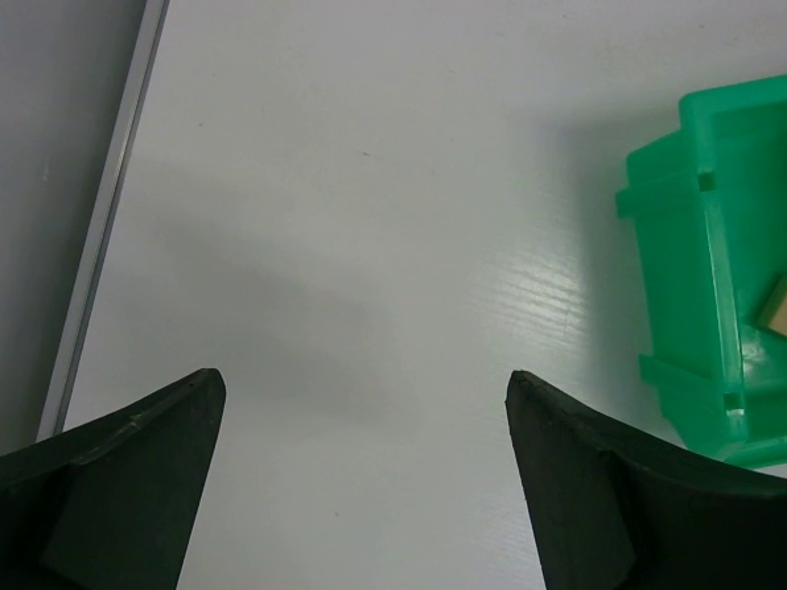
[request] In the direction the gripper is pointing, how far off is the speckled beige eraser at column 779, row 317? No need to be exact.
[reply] Along the tool axis, the speckled beige eraser at column 779, row 317 sits beyond the tool tip by 8 cm.
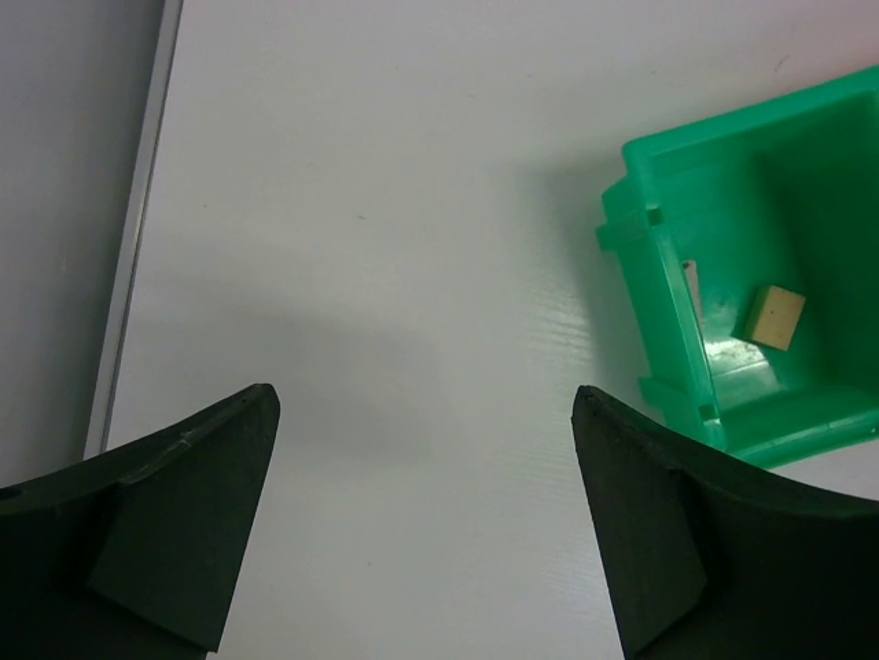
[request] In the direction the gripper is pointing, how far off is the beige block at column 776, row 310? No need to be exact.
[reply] Along the tool axis, the beige block at column 776, row 310 sits beyond the tool tip by 11 cm.
